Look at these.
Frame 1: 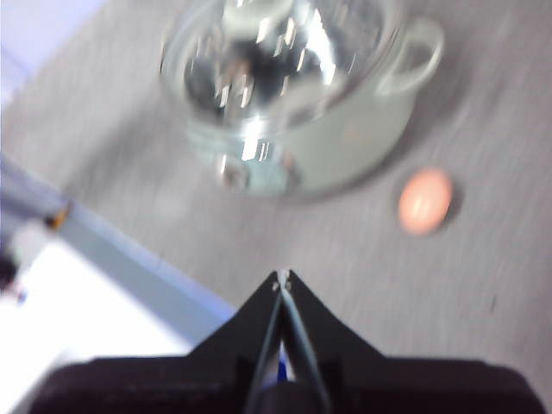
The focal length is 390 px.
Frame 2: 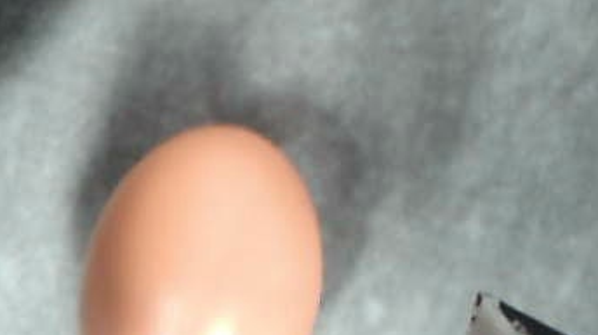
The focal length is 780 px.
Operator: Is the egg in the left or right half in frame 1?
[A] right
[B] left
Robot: A
